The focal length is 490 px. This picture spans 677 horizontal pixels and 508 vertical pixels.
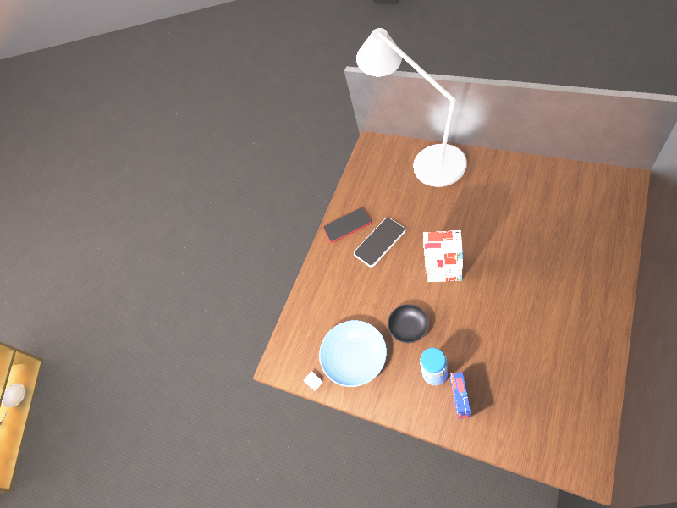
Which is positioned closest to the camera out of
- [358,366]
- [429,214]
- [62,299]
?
[358,366]

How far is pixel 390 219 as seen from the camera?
1.460 meters

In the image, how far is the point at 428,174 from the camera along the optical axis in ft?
4.917

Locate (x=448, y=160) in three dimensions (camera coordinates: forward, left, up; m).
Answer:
(1.509, -0.343, 0.291)

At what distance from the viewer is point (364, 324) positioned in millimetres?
1286

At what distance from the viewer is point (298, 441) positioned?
186.2cm

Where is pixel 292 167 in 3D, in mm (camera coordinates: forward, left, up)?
(2551, 242, 456)

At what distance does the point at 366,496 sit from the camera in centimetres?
172.0

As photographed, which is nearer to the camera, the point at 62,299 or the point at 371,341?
the point at 371,341

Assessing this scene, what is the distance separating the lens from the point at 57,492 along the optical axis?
196.2 cm

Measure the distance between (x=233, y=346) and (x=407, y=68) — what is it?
178.7cm

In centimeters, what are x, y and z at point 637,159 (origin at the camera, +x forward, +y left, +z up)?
(135.2, -83.3, 26.3)

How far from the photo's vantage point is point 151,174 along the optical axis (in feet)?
9.008

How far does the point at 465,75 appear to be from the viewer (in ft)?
8.568

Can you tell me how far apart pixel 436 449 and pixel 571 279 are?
0.839 m

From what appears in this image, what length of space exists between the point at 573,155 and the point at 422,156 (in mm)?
438

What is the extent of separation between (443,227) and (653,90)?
164.7cm

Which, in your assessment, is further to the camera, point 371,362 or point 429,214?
point 429,214

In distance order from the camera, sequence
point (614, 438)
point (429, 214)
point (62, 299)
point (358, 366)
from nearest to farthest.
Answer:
point (614, 438) → point (358, 366) → point (429, 214) → point (62, 299)

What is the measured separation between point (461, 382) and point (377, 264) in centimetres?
42.3

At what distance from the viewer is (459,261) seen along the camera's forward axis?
1.229 m

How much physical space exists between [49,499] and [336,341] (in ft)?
5.015

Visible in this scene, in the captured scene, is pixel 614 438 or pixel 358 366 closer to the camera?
pixel 614 438
